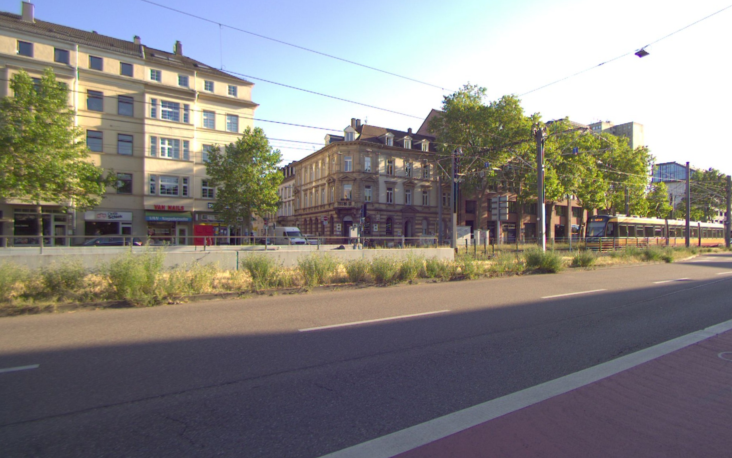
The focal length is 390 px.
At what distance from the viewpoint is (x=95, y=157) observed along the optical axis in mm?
34739

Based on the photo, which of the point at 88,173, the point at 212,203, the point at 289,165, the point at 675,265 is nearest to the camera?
the point at 675,265

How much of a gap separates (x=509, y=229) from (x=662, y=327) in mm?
65363

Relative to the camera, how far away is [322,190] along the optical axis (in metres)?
56.1

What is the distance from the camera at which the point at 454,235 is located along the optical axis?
1408 inches

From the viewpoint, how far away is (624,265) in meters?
16.6

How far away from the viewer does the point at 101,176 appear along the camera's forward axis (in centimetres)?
3085

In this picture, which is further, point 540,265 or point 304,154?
point 304,154

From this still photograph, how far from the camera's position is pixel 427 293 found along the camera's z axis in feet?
29.4

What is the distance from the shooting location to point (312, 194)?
59.6 m

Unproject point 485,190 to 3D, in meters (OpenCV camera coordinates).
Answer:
(19.80, -6.04, 64.26)

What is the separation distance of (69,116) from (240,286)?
29154mm

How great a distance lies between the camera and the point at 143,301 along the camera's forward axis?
721 centimetres

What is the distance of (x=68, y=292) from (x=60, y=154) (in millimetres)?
25811

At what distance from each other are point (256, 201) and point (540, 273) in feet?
87.5

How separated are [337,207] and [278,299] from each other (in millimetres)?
43323

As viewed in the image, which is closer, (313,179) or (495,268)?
(495,268)

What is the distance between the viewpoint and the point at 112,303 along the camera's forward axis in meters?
7.06

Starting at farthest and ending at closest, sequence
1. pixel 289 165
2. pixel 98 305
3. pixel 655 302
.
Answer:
1. pixel 289 165
2. pixel 655 302
3. pixel 98 305

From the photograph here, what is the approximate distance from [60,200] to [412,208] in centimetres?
3942

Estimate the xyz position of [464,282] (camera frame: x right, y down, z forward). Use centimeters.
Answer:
(271, 143, 1075)

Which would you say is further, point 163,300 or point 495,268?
point 495,268

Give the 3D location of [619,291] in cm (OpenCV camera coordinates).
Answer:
(638, 152, 977)
